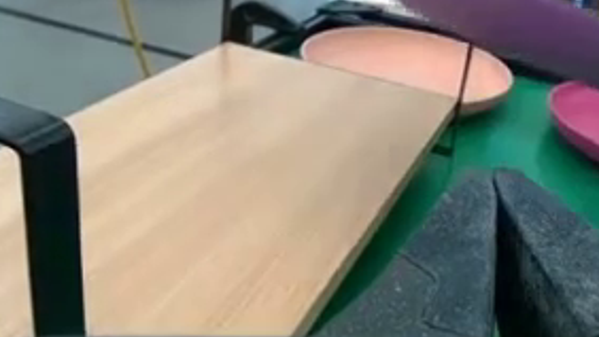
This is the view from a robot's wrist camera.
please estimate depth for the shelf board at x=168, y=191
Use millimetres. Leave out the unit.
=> 361
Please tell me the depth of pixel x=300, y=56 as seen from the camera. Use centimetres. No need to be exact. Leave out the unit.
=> 65
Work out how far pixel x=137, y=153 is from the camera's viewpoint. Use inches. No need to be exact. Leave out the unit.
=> 16
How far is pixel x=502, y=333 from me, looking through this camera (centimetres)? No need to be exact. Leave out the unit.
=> 9
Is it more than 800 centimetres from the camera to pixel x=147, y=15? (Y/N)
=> N
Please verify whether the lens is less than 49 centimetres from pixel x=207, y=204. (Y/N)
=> Y
